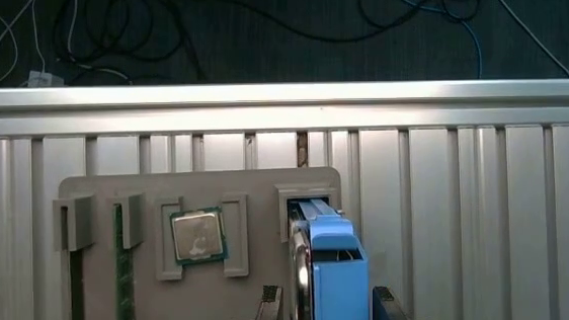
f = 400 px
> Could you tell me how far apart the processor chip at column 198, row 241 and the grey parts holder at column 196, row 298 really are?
~4.5 centimetres
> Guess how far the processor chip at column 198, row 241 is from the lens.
~28.3 centimetres
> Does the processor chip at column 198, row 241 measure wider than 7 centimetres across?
Nope
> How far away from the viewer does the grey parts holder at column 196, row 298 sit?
~29.2 centimetres
